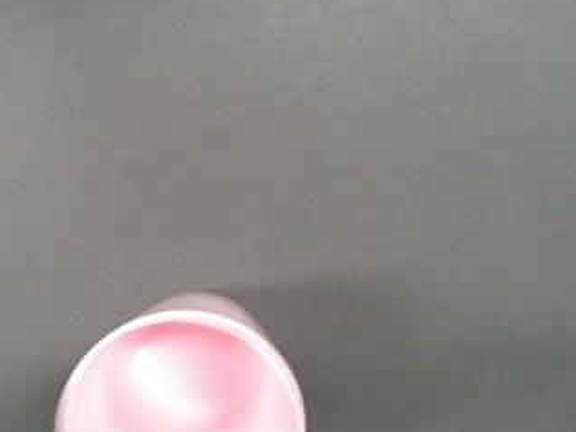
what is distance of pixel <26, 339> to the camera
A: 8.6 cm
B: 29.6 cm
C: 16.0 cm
B

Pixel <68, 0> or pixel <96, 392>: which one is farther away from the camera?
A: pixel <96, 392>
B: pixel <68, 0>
B

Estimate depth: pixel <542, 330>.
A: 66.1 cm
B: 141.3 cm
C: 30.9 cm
C

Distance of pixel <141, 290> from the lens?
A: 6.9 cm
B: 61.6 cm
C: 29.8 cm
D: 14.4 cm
C

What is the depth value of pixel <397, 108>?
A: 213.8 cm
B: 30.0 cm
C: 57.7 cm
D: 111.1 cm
B

